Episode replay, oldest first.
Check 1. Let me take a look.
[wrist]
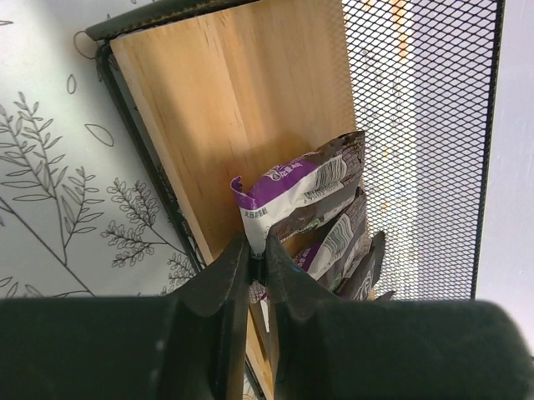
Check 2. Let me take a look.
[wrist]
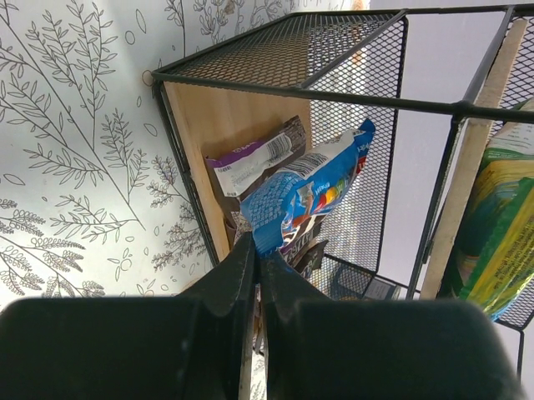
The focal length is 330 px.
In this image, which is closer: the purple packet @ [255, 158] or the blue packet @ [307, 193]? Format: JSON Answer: {"answer": "blue packet"}
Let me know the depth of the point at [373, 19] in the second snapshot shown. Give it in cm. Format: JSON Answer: {"answer_cm": 22.1}
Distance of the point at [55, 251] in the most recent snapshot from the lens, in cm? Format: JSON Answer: {"answer_cm": 17.2}
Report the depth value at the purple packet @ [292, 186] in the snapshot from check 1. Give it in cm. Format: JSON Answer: {"answer_cm": 14.2}
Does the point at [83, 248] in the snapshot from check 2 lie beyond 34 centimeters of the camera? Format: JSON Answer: {"answer": false}
